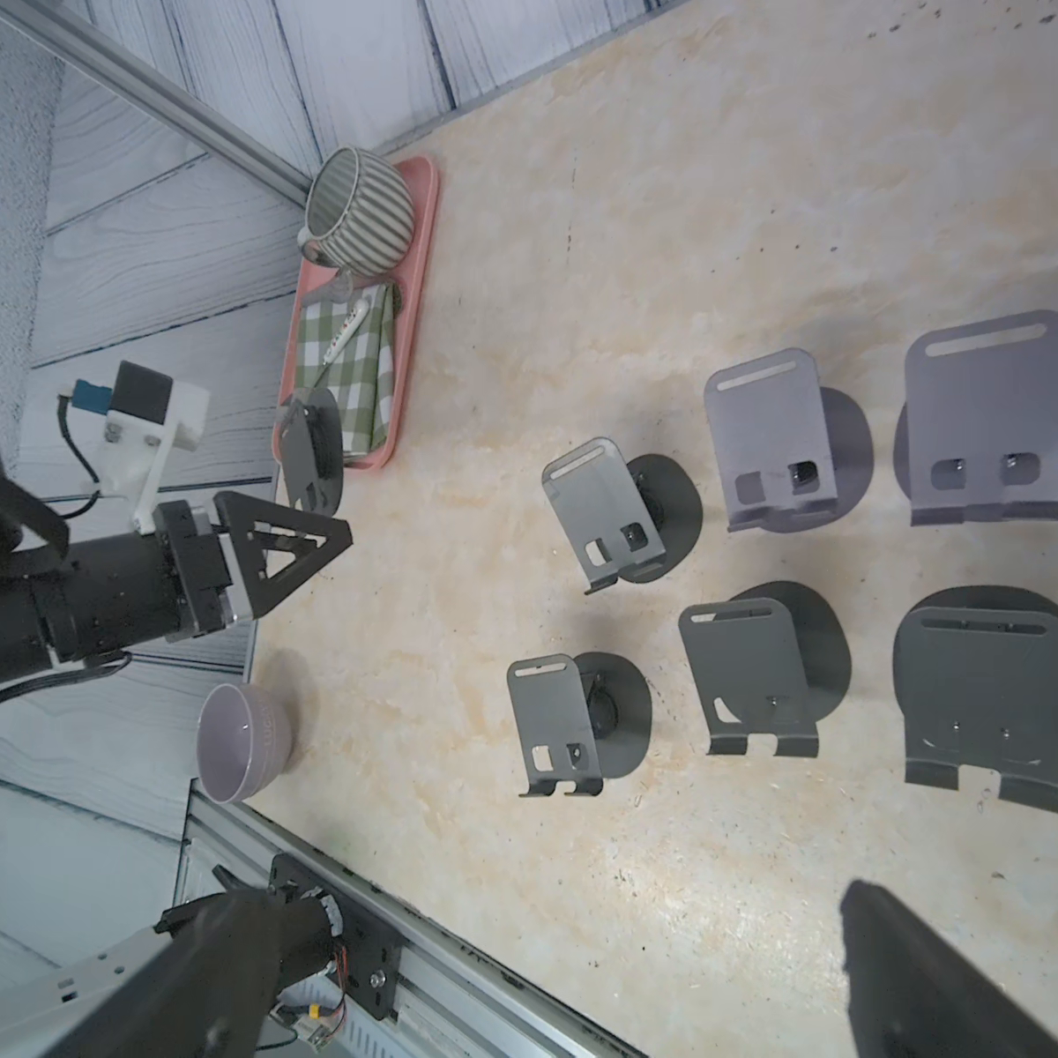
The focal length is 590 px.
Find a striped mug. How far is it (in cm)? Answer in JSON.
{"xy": [356, 233], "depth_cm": 56.0}
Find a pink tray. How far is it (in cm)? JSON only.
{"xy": [421, 178], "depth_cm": 59.4}
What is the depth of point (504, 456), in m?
0.507
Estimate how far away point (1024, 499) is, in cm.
26.4
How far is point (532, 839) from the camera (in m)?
0.455
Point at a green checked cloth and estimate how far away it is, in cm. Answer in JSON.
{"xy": [356, 376], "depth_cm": 61.4}
